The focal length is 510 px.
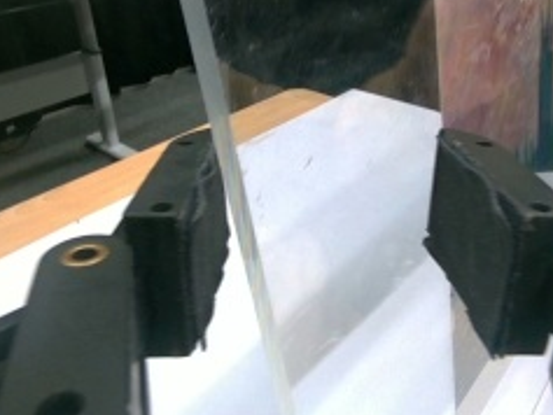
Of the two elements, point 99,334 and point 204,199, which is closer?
point 99,334

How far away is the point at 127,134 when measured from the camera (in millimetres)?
2180

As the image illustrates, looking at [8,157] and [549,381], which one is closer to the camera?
[549,381]

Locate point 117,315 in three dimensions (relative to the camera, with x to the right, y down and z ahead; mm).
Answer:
(-20, 13, 64)

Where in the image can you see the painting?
[530,52]

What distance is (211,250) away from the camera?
9.3cm

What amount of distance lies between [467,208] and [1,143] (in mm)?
2297

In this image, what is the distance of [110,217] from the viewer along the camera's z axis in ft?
1.41

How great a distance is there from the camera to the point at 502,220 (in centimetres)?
8.2

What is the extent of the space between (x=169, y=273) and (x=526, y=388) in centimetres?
26.4

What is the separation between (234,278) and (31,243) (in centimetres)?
16.7

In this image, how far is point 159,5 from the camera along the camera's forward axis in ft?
7.95

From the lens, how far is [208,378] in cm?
28.9

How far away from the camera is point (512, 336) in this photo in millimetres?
83

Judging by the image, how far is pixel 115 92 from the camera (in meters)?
2.46

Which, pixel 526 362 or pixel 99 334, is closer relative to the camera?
pixel 99 334

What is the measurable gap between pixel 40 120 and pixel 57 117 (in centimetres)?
9.6

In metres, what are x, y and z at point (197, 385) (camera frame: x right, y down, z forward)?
(-0.044, 0.099, 0.285)
